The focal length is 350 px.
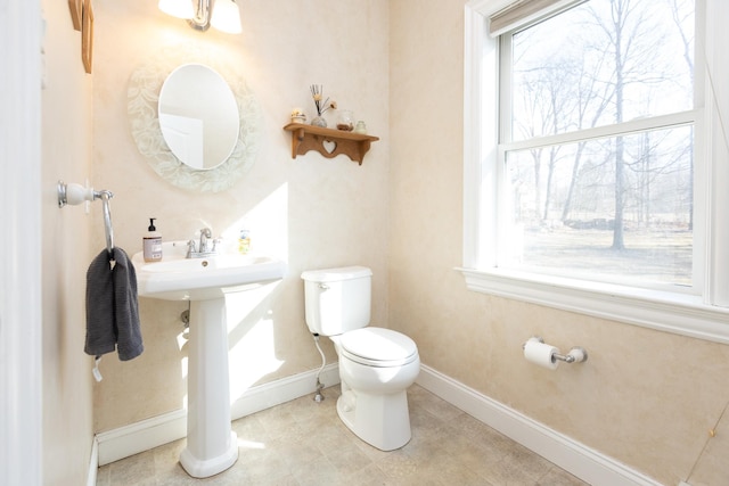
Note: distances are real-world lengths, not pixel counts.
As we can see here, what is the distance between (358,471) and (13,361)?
4.72ft

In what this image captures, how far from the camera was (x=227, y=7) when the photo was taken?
1.67m

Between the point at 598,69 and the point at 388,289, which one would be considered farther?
the point at 388,289

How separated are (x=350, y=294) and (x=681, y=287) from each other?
1446 millimetres

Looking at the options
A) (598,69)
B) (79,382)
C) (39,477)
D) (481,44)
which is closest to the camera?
(39,477)

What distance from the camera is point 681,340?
1.21m

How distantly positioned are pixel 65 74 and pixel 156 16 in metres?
0.98

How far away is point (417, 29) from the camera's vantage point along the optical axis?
7.19 ft

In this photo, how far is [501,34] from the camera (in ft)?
6.07

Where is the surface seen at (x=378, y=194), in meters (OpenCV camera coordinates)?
(0.10, -0.34, 2.41)

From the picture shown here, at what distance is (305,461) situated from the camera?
5.13ft

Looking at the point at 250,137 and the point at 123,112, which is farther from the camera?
the point at 250,137

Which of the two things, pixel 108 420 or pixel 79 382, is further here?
pixel 108 420

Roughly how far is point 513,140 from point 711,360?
1.22 metres

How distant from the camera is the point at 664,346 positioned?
1.24 meters

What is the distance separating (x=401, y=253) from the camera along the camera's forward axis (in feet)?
7.84

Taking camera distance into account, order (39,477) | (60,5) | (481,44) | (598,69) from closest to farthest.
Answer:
(39,477) < (60,5) < (598,69) < (481,44)

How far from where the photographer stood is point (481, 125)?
1.83 metres

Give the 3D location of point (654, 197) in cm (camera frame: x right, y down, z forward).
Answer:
(113, -18, 136)

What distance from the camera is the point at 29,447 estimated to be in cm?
43

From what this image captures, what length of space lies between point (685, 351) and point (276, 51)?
2277 mm

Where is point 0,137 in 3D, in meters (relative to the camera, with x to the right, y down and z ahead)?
(-0.43, -0.12, 0.41)

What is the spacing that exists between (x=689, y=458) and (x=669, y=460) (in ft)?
0.21
